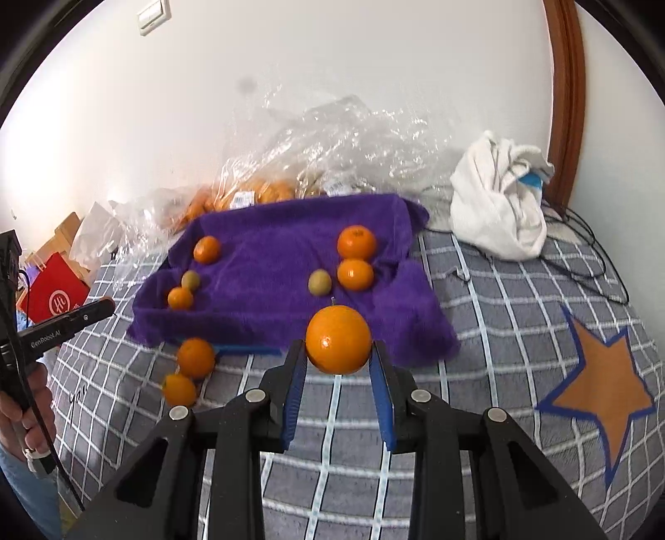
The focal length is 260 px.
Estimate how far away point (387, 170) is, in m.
0.390
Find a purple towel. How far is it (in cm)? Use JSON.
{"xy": [270, 257], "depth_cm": 32.1}
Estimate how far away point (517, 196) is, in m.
0.256
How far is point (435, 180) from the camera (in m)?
0.379
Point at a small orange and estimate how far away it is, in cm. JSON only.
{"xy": [180, 298], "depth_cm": 26.0}
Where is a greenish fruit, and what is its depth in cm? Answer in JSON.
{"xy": [190, 280], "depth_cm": 28.7}
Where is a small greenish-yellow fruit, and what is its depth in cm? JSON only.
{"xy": [320, 282], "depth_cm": 25.1}
